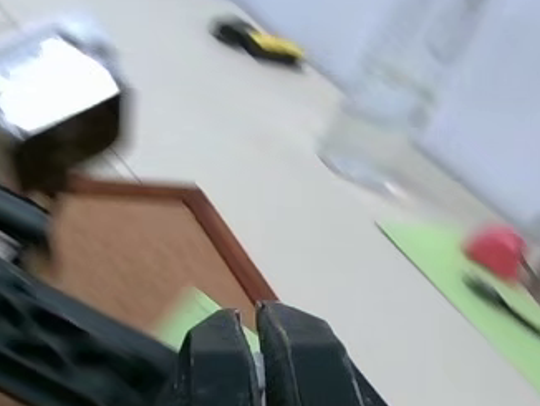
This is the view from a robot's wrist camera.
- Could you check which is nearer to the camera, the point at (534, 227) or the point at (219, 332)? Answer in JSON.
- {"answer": "point at (219, 332)"}
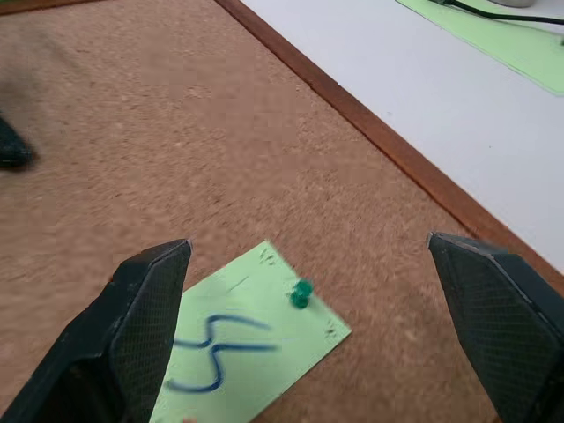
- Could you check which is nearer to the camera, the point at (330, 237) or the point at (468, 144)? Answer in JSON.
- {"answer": "point at (330, 237)"}
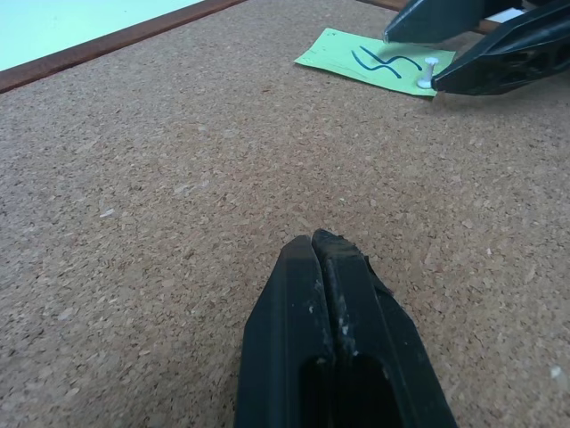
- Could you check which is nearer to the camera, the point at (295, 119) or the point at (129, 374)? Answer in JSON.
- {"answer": "point at (129, 374)"}
